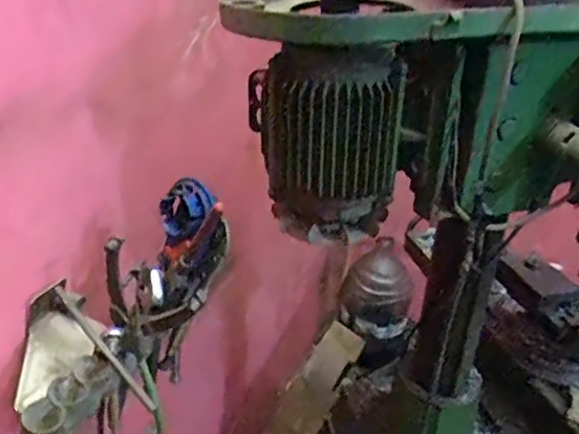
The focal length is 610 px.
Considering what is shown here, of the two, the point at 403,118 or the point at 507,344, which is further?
the point at 507,344

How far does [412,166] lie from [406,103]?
84 millimetres

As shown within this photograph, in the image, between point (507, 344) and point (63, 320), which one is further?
point (507, 344)

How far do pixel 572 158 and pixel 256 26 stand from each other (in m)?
0.441

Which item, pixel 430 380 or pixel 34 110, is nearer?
pixel 34 110

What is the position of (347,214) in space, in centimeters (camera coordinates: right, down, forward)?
(7.0, -0.3, 72.7)

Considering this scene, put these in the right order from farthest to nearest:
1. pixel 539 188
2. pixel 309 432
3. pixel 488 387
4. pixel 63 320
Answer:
pixel 309 432 > pixel 488 387 > pixel 539 188 > pixel 63 320

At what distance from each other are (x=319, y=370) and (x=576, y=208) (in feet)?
2.564

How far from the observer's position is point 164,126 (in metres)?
0.956

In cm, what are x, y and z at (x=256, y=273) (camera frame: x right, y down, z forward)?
(-9.0, 15.3, 166.2)

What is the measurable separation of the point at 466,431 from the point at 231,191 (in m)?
0.731

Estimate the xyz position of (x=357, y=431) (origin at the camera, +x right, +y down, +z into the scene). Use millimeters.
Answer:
(136, 430, 1221)

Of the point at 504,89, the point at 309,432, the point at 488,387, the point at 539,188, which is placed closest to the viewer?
the point at 504,89

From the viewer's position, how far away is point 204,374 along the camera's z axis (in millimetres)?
1403

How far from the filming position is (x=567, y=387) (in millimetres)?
1097

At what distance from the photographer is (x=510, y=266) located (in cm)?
118.1

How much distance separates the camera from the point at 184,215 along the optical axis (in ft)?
2.347

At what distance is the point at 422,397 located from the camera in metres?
1.058

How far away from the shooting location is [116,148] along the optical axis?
843mm

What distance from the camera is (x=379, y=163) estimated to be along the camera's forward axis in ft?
2.343

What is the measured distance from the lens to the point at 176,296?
2.404ft

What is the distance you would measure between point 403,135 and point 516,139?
0.230 metres

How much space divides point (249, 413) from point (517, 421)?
24.06 inches
